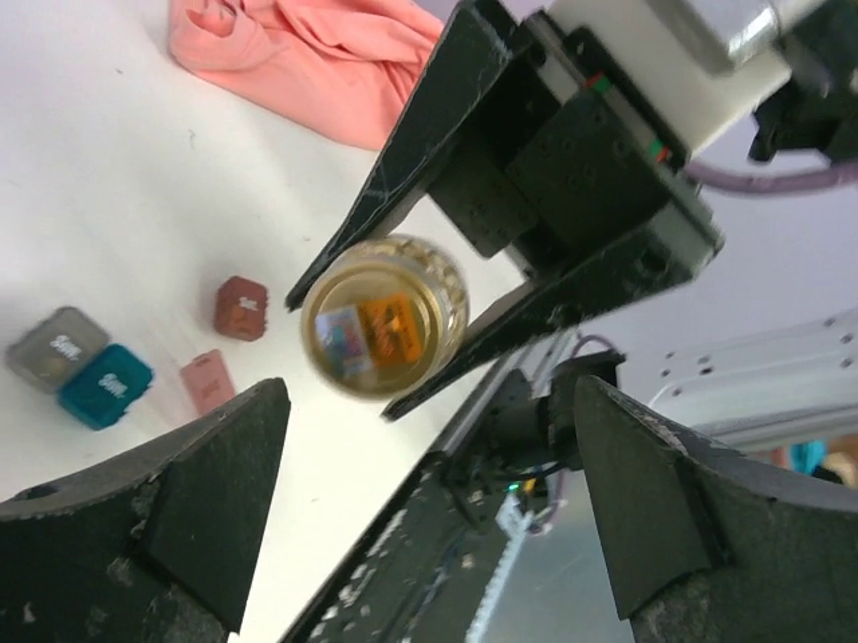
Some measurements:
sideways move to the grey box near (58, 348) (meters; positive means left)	+0.180
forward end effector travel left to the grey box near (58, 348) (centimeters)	7.0
